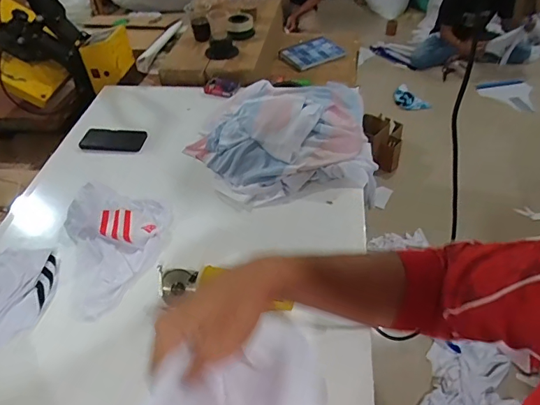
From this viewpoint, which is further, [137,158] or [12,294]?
[137,158]

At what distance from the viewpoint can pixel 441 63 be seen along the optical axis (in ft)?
8.415

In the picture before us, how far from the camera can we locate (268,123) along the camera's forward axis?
1006 mm

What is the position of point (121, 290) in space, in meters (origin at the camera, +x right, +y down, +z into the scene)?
(-0.274, 0.162, 0.802)

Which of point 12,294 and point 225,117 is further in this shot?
point 225,117

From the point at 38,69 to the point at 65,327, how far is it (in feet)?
3.190

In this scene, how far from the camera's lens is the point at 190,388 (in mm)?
355

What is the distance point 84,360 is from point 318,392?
1.252ft

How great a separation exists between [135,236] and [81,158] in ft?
1.140

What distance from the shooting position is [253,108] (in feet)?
3.516

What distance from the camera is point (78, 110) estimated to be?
60.05 inches

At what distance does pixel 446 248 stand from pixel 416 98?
220.8 centimetres

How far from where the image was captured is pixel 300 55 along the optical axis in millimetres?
1592

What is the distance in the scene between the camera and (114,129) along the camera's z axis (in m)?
1.181

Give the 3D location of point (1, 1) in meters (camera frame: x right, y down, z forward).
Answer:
(-0.859, -0.642, 1.385)

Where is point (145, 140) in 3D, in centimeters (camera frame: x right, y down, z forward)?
(-33.1, -16.7, 115.5)

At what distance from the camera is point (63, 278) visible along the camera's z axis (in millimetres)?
832

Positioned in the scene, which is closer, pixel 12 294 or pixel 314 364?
pixel 314 364

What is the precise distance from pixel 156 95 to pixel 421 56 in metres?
1.808

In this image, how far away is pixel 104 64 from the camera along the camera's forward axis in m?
1.381

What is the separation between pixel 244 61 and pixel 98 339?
0.996 m

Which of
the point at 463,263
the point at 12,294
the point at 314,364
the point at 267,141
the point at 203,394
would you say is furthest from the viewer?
the point at 267,141

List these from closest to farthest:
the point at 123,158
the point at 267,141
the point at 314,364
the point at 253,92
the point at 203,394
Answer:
the point at 203,394 → the point at 314,364 → the point at 267,141 → the point at 123,158 → the point at 253,92
